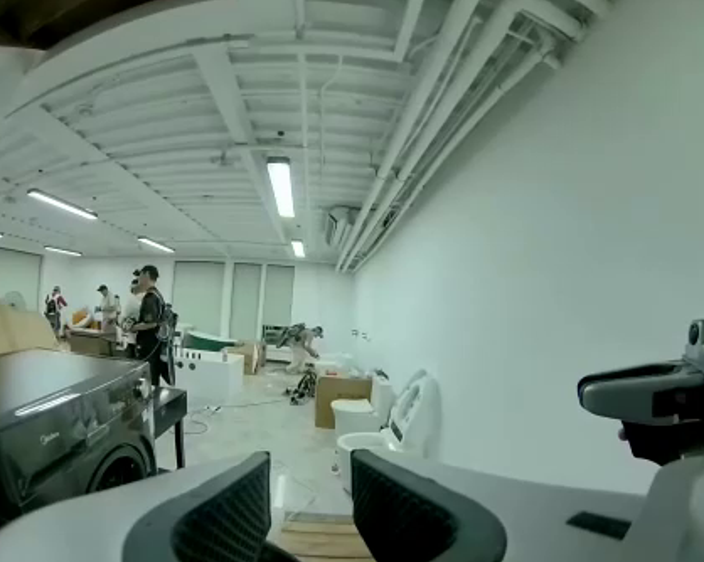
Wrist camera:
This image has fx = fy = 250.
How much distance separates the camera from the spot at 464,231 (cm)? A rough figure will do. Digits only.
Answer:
170
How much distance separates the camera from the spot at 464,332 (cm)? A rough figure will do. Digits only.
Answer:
152
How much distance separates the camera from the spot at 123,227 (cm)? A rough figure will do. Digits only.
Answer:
356
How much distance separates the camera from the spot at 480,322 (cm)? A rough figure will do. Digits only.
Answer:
138
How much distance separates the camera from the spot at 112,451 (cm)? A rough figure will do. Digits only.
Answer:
35
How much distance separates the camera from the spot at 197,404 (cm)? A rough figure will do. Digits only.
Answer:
259
